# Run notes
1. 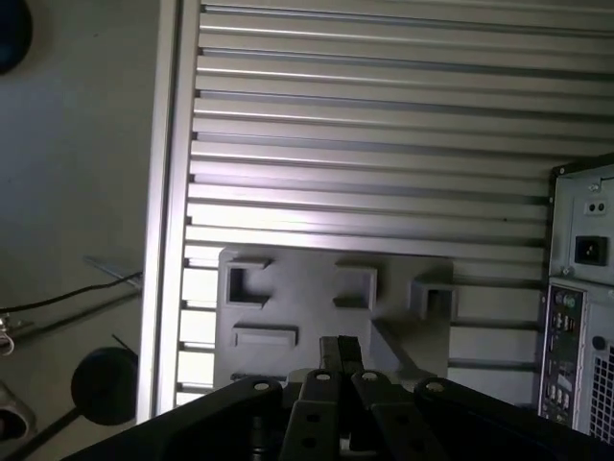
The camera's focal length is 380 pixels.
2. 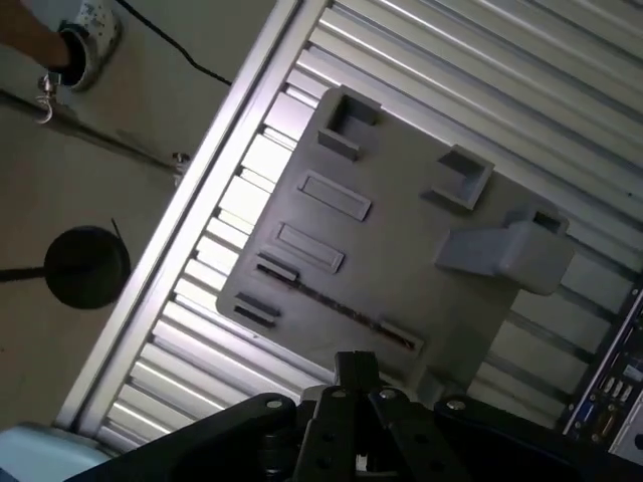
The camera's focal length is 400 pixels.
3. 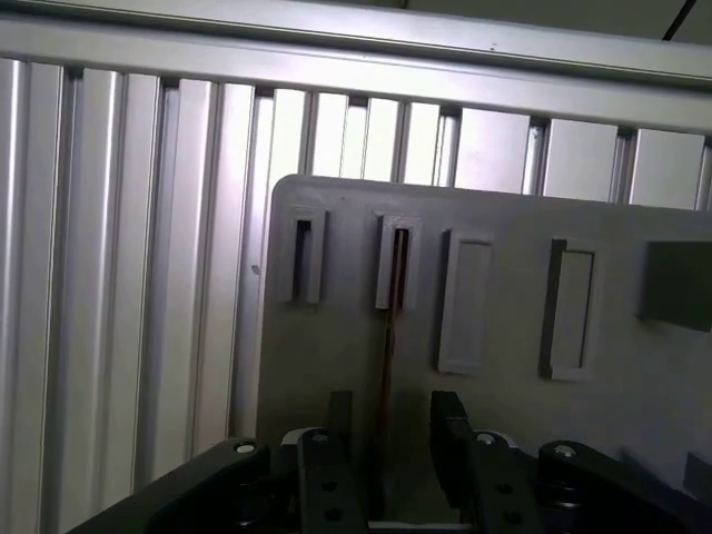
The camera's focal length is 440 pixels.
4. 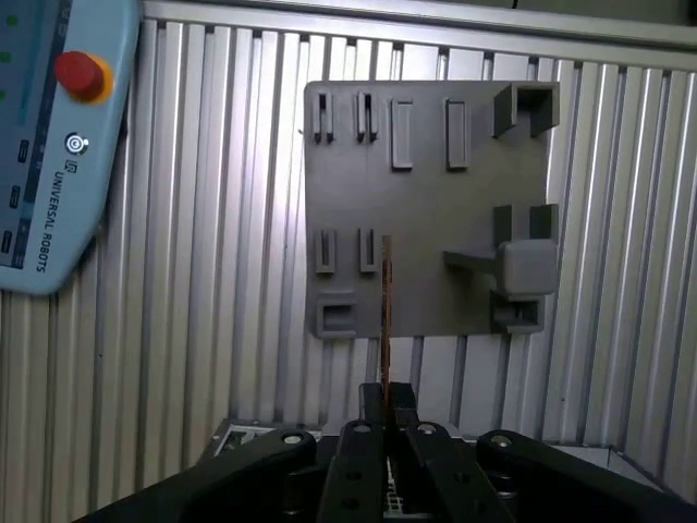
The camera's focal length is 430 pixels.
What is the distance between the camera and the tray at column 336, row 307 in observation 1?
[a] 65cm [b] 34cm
b

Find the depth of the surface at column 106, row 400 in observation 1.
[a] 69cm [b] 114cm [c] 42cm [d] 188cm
b

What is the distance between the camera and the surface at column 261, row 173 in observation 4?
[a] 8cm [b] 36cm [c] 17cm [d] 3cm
b

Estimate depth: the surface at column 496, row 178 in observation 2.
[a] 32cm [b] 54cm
a

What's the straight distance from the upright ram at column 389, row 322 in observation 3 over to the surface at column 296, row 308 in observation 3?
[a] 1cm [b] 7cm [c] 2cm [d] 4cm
d

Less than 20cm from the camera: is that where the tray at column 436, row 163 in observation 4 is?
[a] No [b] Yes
a

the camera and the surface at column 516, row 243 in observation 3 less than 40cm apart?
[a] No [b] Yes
b

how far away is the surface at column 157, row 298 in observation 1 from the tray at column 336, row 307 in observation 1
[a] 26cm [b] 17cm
b

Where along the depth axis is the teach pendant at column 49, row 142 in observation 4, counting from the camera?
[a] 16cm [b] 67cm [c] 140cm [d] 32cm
d

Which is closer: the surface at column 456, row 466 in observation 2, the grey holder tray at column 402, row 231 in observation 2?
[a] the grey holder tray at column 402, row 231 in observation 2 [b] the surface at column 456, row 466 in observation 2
b

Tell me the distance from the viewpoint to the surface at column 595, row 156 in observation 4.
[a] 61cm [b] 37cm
b

